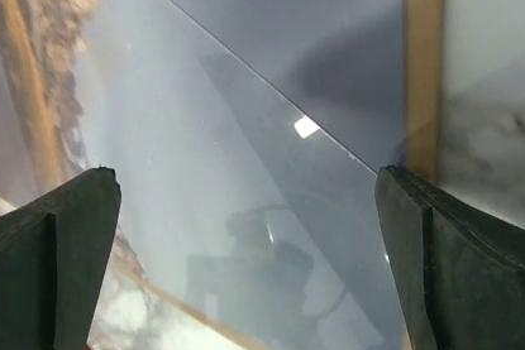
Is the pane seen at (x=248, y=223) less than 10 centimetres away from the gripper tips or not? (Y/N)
Y
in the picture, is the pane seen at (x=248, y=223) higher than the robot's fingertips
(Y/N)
N
